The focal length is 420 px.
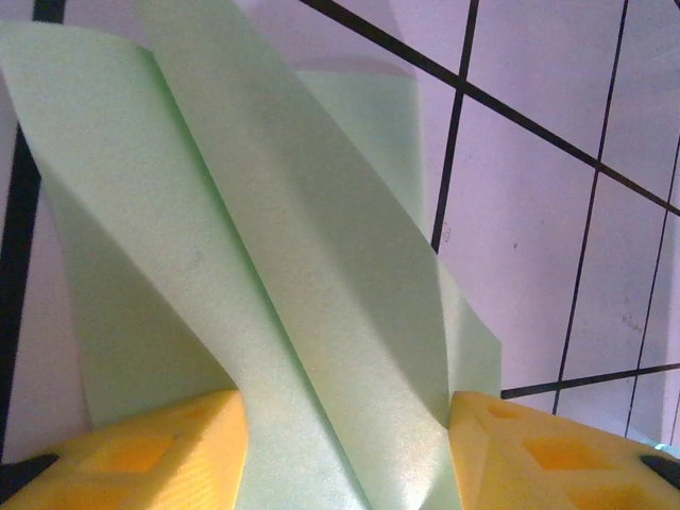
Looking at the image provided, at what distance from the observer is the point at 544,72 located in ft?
0.498

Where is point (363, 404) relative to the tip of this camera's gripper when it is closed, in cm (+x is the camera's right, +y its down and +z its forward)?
(0.5, 0.3, 1.2)

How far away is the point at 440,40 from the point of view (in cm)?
11.8

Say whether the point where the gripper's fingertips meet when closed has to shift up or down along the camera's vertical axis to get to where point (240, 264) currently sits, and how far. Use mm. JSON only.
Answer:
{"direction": "up", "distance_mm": 33}

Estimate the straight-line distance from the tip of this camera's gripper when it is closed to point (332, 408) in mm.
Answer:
11

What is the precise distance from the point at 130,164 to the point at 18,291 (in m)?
0.028

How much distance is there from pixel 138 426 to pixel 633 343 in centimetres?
26.5

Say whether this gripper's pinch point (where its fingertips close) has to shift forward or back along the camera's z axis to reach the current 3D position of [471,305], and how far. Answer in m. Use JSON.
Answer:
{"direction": "forward", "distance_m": 0.048}

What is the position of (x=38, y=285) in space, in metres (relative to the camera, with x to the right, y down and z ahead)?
(-0.050, 0.005, 0.069)

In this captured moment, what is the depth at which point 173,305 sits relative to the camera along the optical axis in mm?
81

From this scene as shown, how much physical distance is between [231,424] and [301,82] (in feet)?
0.238

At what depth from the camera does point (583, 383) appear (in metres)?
0.205

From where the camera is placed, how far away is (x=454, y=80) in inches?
4.86

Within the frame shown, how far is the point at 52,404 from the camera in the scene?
73 millimetres

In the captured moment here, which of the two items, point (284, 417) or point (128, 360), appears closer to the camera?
point (128, 360)

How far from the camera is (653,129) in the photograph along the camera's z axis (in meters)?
0.219

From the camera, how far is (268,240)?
9.0 cm

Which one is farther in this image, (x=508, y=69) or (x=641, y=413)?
(x=641, y=413)

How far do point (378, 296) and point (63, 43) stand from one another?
0.081 meters

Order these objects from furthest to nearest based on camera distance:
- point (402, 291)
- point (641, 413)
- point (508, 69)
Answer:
1. point (641, 413)
2. point (508, 69)
3. point (402, 291)

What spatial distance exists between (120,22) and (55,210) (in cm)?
3.4

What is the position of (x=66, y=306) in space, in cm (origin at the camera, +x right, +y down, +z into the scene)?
(-4.7, 0.8, 7.2)

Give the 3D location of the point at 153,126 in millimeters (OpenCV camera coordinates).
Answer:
(-34, -24, 76)

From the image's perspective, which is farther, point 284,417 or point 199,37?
point 284,417

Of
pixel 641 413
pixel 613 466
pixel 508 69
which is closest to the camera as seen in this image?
pixel 613 466

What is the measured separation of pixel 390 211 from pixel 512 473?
65 millimetres

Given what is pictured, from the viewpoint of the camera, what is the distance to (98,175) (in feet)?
0.236
